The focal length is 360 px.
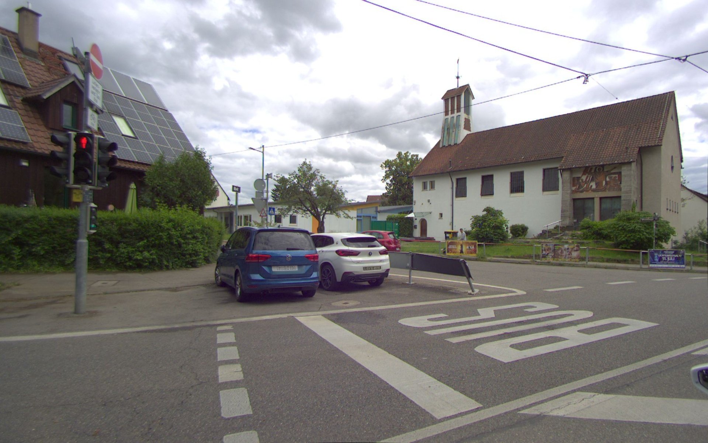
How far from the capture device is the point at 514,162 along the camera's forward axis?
37.8 metres

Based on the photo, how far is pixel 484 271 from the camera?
13.1 metres

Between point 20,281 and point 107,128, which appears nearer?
point 20,281

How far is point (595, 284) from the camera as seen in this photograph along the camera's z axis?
10.2 m

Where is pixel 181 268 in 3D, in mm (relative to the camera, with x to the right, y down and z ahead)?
(-5939, 1429, 12288)

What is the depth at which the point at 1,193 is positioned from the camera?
38.7 ft

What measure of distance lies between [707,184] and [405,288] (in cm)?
7673

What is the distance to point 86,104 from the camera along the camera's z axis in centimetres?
637

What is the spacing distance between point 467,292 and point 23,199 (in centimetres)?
1464

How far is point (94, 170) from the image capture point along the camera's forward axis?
6347 mm

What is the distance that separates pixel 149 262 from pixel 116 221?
1.63 m

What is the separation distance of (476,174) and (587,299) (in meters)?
34.7

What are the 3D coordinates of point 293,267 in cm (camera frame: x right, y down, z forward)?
(-136, 89, 784)

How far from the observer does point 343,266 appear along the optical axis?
9.33m

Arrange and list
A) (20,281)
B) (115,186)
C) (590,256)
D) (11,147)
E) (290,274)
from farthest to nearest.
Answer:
(590,256) → (115,186) → (11,147) → (20,281) → (290,274)

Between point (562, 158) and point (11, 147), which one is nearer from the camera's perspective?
point (11, 147)

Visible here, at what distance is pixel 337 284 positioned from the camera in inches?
390

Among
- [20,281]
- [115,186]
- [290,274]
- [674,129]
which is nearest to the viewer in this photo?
[290,274]

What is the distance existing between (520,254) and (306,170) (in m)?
18.3

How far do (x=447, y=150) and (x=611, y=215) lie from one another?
22850 millimetres

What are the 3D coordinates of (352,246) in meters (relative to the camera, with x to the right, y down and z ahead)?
(-0.10, 0.57, 9.44)

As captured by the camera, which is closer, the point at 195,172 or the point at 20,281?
the point at 20,281

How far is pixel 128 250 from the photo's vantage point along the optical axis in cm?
1172
